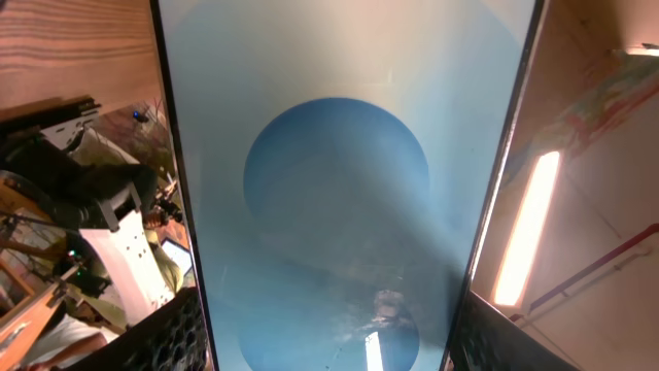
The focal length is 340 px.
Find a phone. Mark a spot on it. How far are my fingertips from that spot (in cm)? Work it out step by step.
Where the fingertips would meet: at (326, 304), depth ≈ 9.5 cm
Phone: at (342, 99), depth ≈ 6.7 cm
Ahead = object depth − fingertip depth = 6.7 − 9.5 = -2.8 cm
Right of the fingertips ≈ 0.3 cm
Down from the fingertips ≈ -5.1 cm
Total distance = √(ahead² + right² + down²) = √((-2.8)² + 0.3² + (-5.1)²) = 5.8 cm
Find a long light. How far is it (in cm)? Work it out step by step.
Pixel: (527, 230)
Edges: (504, 304), (551, 152)
Size in the image = √((551 − 504)² + (304 − 152)²) = 159 px
True size ≈ 101.5 cm
Depth = focal length × true size / size in the image = 340 × 101.5 / 159 = 217.0 cm
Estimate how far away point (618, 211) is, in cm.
208.7
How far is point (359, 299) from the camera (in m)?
0.087
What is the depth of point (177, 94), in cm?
6.7
